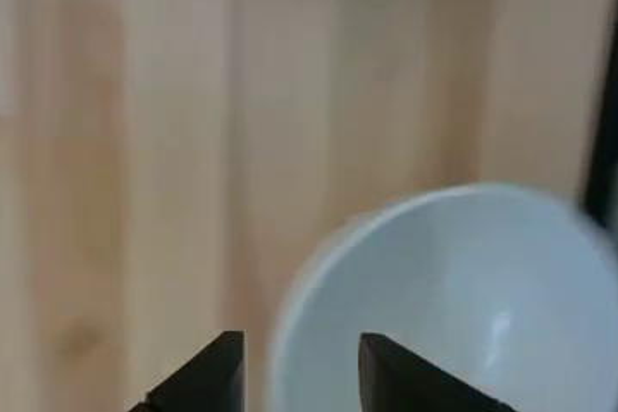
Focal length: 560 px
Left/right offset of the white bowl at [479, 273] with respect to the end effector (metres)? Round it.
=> 0.09 m right
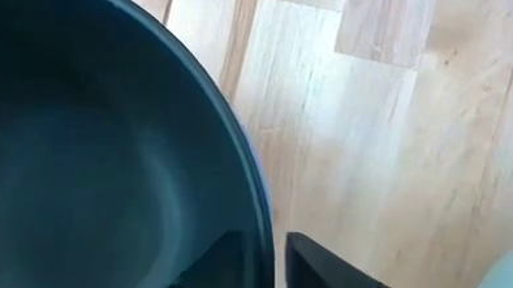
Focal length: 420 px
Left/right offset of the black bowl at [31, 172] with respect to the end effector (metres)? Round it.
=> 0.08 m left
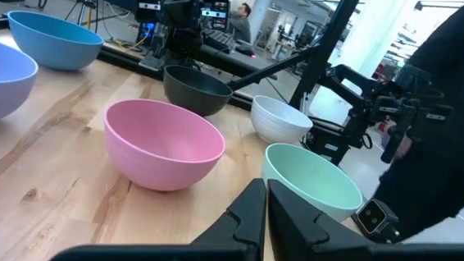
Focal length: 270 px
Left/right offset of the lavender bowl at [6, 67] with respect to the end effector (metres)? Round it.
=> 0.29 m left
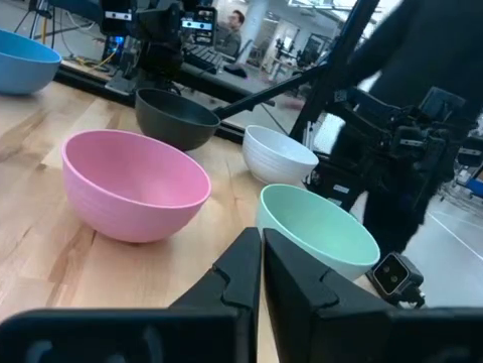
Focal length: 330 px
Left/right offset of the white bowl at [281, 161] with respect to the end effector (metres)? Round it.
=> 0.06 m right
